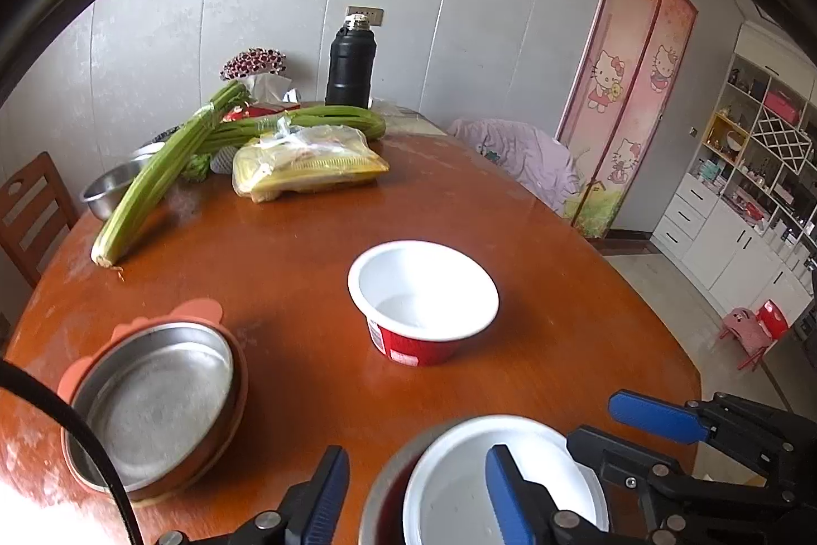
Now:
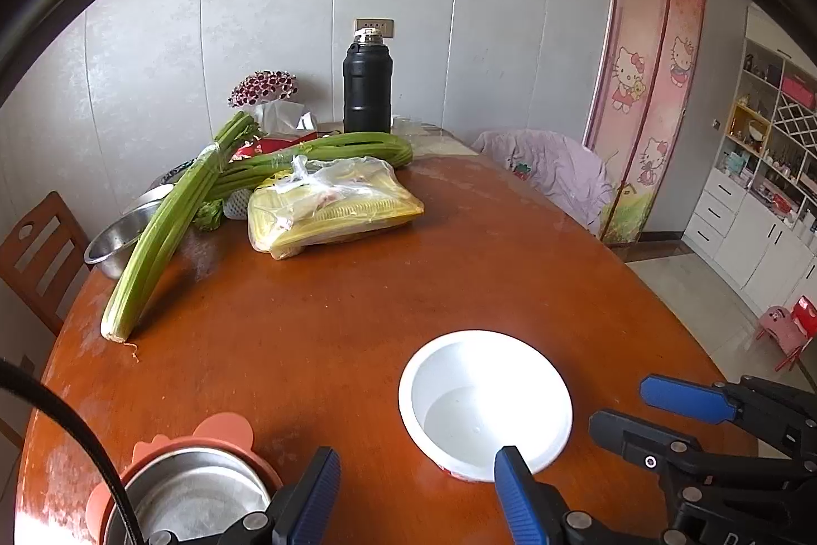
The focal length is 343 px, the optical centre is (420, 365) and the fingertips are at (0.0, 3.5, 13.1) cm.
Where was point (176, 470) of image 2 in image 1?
[149, 348]
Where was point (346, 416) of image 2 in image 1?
[304, 312]
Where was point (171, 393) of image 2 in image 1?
[151, 301]
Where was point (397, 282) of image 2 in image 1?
[359, 222]
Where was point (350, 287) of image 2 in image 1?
[317, 224]
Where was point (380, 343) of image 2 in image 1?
[339, 262]
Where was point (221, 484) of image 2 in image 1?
[188, 359]
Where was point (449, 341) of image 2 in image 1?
[398, 246]
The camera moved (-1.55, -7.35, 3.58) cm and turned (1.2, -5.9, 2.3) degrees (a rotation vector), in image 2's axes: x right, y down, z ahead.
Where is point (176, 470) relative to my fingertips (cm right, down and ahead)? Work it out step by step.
Same point in image 1: (149, 348)
Lens distortion: too large to triangulate
Estimated depth: about 18.6 cm
Right of the camera: about -17.0 cm
Down from the camera: about 7.3 cm
Offset = (right, down, depth) - fingertips = (-17.0, 7.3, 18.6) - (0.0, 3.5, 13.1) = (-17.0, 3.8, 5.5) cm
Between the fingers? no
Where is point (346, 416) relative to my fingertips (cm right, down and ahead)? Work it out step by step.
Same point in image 1: (304, 312)
Lens distortion: small
Without the rotation = (304, 312) rotated by (-1.2, 5.9, -2.3) degrees = (341, 325)
Shift in y = 325 - 416 = -91 px
Pixels from centre = 325 - 365 = -40 px
Depth = (focal length * move down - pixels from centre * move ahead) / shift = (343 * (-7.35) - (-40) * 3.58) / (-91) = (-2521.05 - (-143.2)) / (-91) = -2377.85 / (-91) = 26.1 cm
Right of the camera = (x - centre x) * depth / focal length = (346 - 420) * 26.1 / 343 = -5.6 cm
Down from the camera = (y - centre y) * depth / focal length = (416 - 365) * 26.1 / 343 = 3.9 cm
Offset = (right, down, depth) - fingertips = (-5.6, 3.9, 26.1) - (0.0, 3.5, 13.1) = (-5.6, 0.4, 13.0) cm
Between the fingers? no
